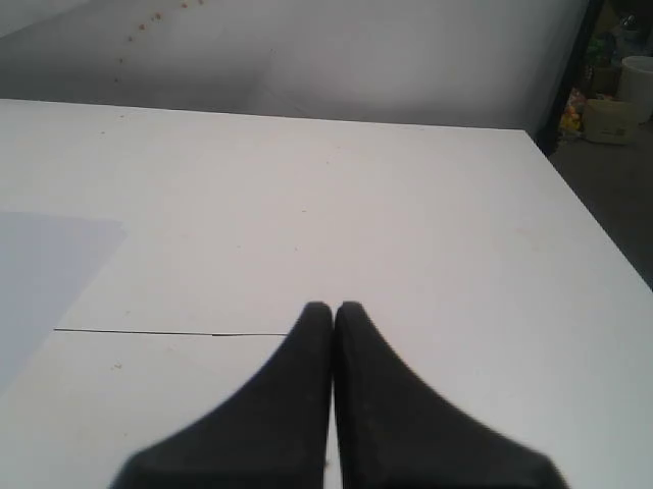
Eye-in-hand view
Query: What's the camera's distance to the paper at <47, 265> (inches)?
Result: About 15.5 in.
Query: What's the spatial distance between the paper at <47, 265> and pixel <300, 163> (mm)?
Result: About 276 mm.
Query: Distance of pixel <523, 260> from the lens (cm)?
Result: About 44.7 cm.
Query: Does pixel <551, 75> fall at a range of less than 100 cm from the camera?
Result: Yes.
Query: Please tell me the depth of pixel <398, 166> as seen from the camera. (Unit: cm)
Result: About 58.1 cm.
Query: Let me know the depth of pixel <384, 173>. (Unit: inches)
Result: About 22.2 in.
